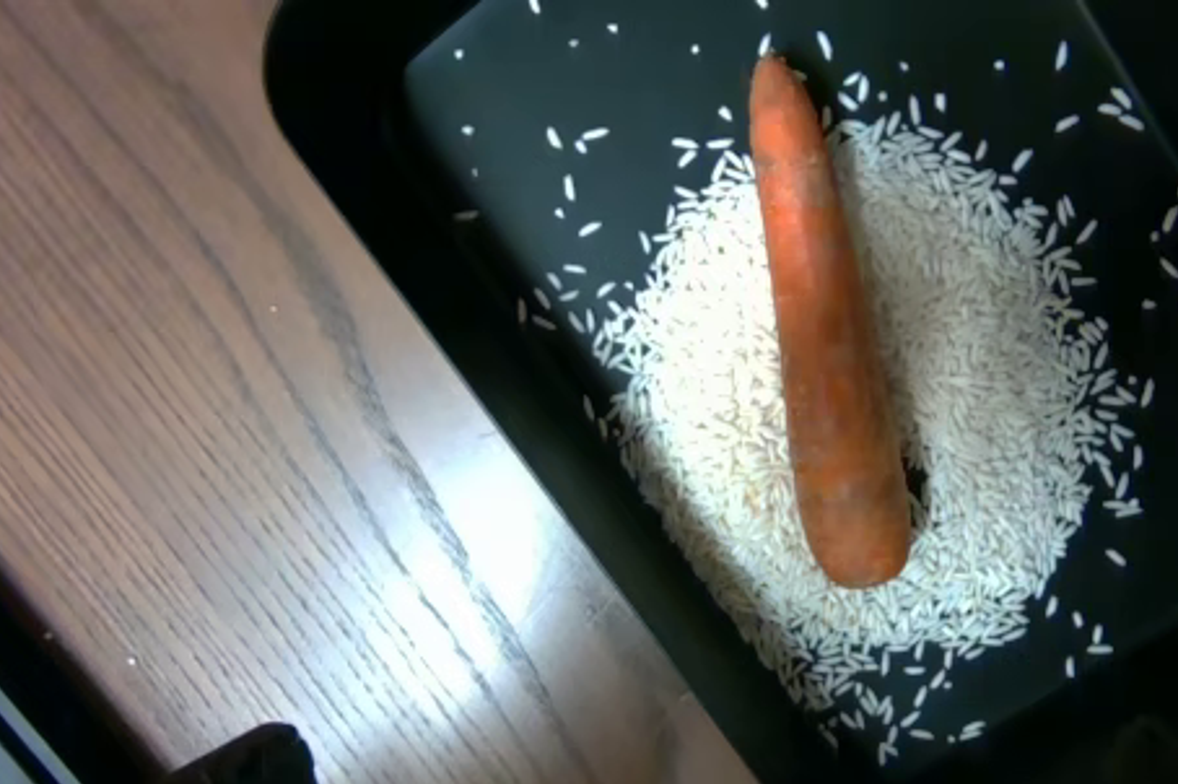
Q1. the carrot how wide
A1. 2 cm

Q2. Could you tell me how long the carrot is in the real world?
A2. 13 cm

